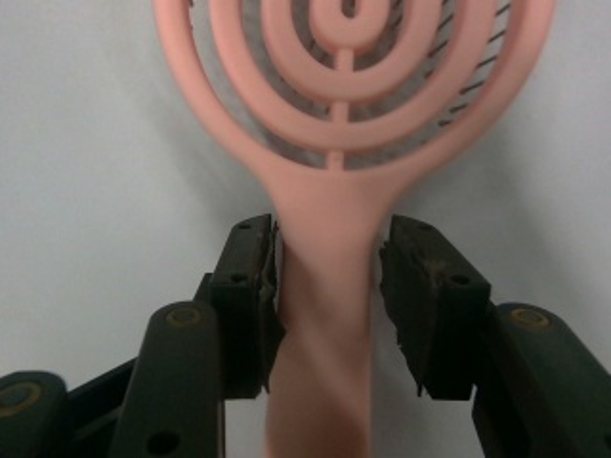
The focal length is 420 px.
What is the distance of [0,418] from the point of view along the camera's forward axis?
48 mm

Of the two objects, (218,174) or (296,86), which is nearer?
(296,86)

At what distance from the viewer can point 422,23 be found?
81mm

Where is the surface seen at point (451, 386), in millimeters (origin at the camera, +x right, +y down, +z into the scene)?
(26, 28, 74)

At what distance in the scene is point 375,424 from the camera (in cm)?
12.1

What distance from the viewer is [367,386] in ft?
0.28

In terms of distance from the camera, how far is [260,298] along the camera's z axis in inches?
2.75

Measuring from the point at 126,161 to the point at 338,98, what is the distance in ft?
0.20

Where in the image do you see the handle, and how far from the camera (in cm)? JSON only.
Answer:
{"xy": [325, 315], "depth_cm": 8.0}

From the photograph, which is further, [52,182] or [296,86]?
[52,182]

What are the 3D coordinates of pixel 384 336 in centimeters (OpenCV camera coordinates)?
(2.2, 3.0, 11.8)

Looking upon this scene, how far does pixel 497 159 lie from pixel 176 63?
0.09m

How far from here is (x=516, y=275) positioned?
117mm

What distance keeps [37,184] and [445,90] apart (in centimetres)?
10.3

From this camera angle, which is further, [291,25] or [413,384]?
[413,384]

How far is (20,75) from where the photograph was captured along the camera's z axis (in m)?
0.10

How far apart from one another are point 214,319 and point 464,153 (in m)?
0.08

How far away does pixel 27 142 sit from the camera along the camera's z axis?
106 millimetres
